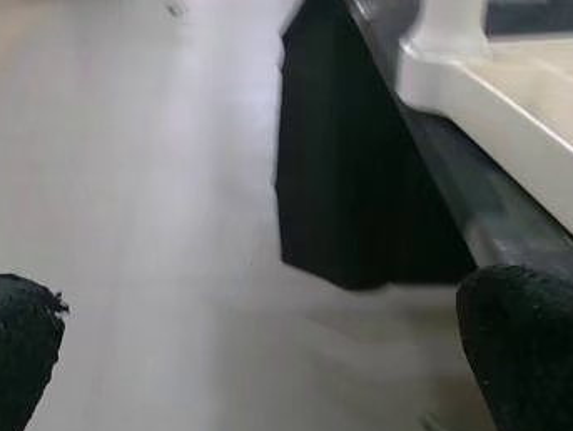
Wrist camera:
**How far is pixel <465, 86> from me, looking through this camera?**
15.8 inches.

**How far is pixel <517, 329> from me, looking through this camera?**
3.5 inches.

**How far is pixel <500, 172> from me, looking through this camera?**
14.8 inches.

**How far is pixel <560, 339> from me, looking through this camera?**
3.2 inches.

**How far is pixel <19, 293> from me, looking through this camera?**
3.5 inches.

